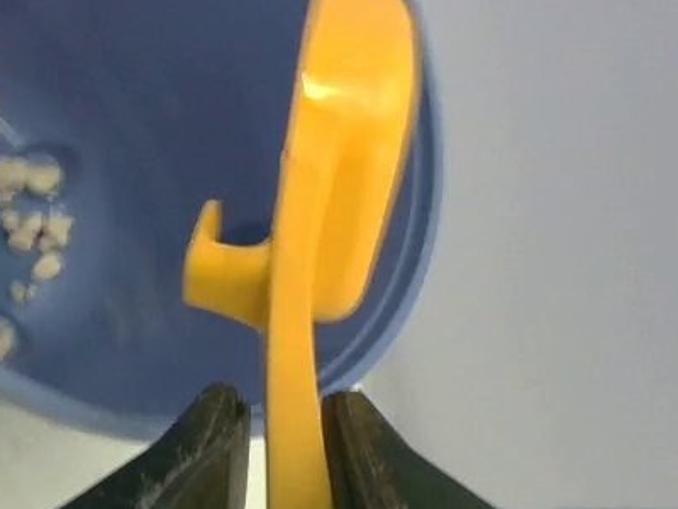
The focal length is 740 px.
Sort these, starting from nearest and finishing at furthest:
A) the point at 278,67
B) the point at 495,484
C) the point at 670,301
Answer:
the point at 278,67
the point at 670,301
the point at 495,484

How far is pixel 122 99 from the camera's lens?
1.339 ft

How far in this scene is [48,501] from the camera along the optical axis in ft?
1.411

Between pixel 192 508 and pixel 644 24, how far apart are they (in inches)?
18.83

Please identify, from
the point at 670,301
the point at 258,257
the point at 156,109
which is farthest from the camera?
the point at 670,301

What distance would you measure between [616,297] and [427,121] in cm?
26.8

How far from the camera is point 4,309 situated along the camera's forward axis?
42.8 cm

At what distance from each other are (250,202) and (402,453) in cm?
27.9

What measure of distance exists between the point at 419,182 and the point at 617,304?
10.56 inches

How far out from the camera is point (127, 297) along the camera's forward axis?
0.412 m

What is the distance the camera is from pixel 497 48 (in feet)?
1.796

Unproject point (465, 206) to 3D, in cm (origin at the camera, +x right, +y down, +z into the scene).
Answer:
(9.7, -3.7, 58.3)

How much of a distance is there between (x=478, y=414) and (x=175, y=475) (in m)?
0.538

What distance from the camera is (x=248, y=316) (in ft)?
0.530

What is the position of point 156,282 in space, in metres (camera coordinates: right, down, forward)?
(-0.100, 0.015, 0.397)

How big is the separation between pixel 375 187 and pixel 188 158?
23.5 centimetres

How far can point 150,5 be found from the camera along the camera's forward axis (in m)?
0.359

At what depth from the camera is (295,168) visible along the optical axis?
0.541 ft

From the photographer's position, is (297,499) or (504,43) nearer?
(297,499)

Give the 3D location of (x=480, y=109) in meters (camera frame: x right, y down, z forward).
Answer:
(0.104, -0.107, 0.564)

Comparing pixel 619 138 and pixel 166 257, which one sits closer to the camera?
pixel 166 257

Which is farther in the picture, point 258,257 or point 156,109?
point 156,109

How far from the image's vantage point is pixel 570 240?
0.532 metres
